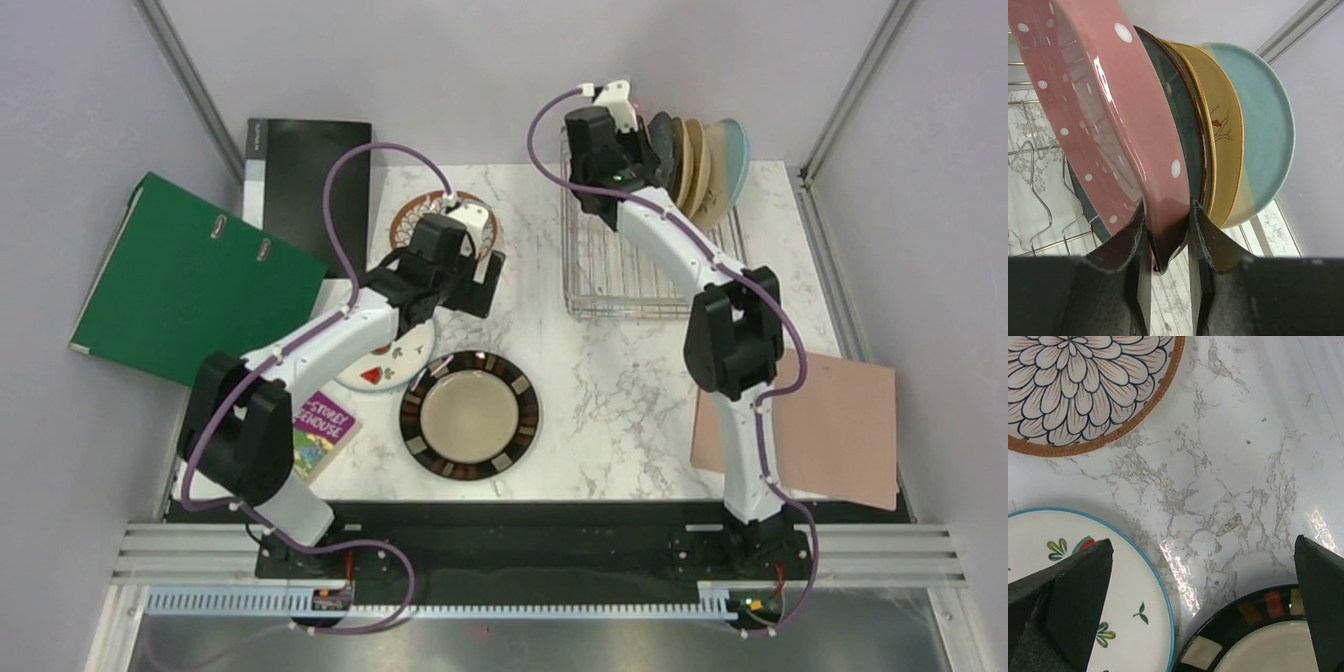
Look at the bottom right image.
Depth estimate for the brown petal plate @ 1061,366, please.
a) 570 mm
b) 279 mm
b
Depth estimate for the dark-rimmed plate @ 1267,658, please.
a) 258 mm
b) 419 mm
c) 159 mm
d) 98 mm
a
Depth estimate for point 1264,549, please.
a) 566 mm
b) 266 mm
b
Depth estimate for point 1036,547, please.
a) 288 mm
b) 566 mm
a
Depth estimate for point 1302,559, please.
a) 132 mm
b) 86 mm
a
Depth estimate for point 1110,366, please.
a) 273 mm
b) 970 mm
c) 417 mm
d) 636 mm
a
